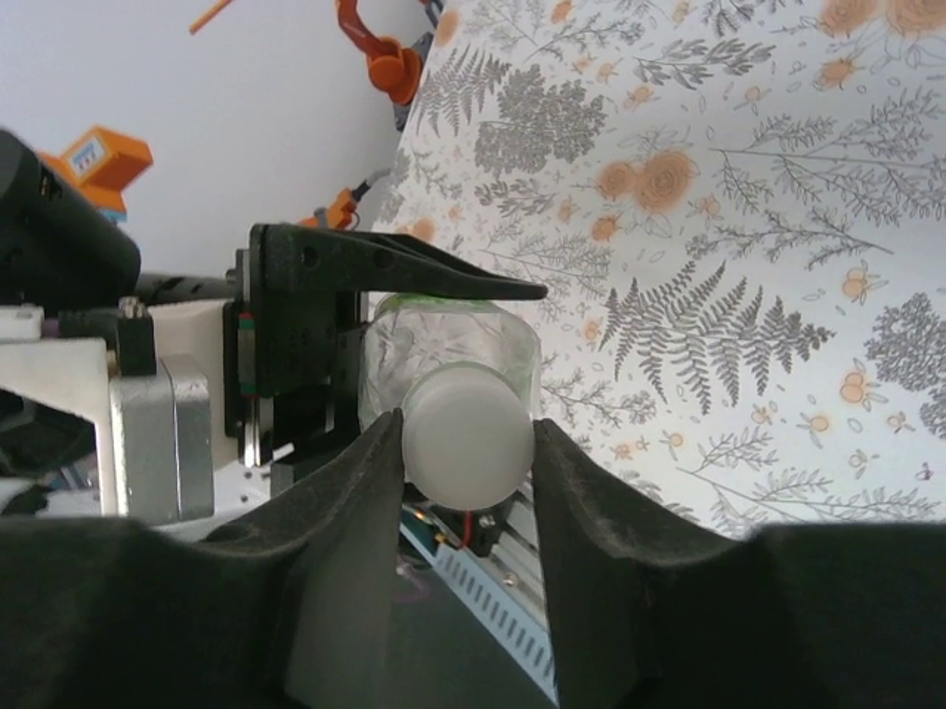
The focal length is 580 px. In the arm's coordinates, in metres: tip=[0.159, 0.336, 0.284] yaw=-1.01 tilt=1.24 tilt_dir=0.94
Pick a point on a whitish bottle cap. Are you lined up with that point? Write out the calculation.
Whitish bottle cap: pixel (467, 424)
Where the gripper would land if it went straight down: (469, 426)
Gap right in the image: about 0.004 m
Gap up in the image: about 0.001 m
Image right, in the arm's axes = (cos(yaw), sin(yaw)) = (cos(-1.01), sin(-1.01)) = (0.532, -0.847)
Image up, in the arm's axes = (-sin(yaw), cos(yaw)) = (0.847, 0.532)
Move = gap right * image right + gap up * image up = 0.004 * (0.532, -0.847) + 0.001 * (0.847, 0.532) = (0.003, -0.003) m
New position = tip + move = (0.159, 0.336) + (0.003, -0.003) = (0.162, 0.333) m
Distance to move = sqrt(0.003^2 + (-0.003)^2) = 0.004 m
Lined up (within 0.02 m)? 0.004 < 0.02, so yes
